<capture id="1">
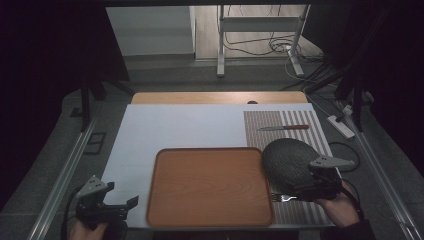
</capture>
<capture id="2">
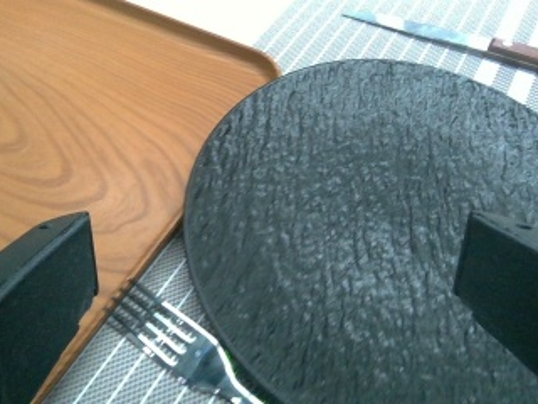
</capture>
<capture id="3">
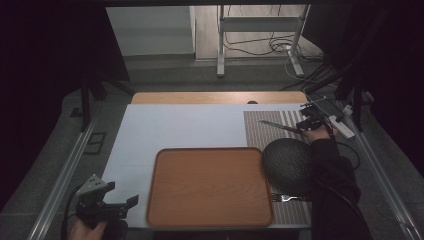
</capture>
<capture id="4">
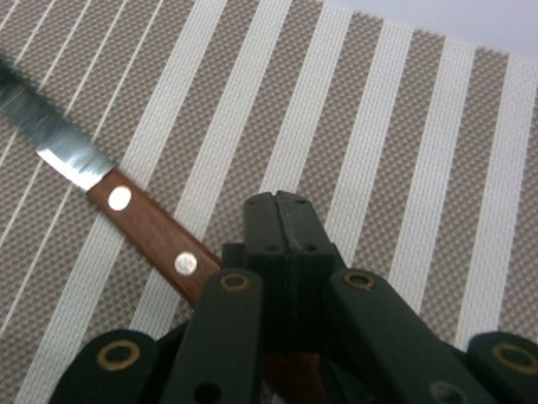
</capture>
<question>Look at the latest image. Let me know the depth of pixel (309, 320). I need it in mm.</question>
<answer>Pixel (309, 320) sits about 78mm away.</answer>
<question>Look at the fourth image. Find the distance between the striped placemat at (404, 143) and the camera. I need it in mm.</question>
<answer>I'd estimate 125mm.</answer>
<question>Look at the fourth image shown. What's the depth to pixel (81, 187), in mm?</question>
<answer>The camera is 112mm from pixel (81, 187).</answer>
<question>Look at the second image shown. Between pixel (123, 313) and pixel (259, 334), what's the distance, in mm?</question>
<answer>Around 70mm, point to point.</answer>
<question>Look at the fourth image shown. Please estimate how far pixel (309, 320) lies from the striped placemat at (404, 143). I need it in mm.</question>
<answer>I'd say 74mm.</answer>
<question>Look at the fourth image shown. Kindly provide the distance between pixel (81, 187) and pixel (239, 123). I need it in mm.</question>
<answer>It comes to 55mm.</answer>
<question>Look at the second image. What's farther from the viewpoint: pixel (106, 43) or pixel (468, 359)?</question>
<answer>Pixel (106, 43), it's more distant.</answer>
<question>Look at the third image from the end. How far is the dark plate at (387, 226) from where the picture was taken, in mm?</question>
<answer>That's 194mm.</answer>
